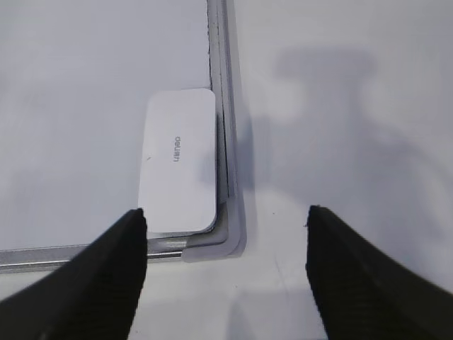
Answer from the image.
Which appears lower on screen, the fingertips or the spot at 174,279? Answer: The spot at 174,279.
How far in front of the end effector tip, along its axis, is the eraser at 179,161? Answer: 15.9 cm.
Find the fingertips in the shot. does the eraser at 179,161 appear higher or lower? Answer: Higher.
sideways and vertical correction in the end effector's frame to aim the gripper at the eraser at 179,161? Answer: Left by 3.4 cm, down by 4.8 cm.
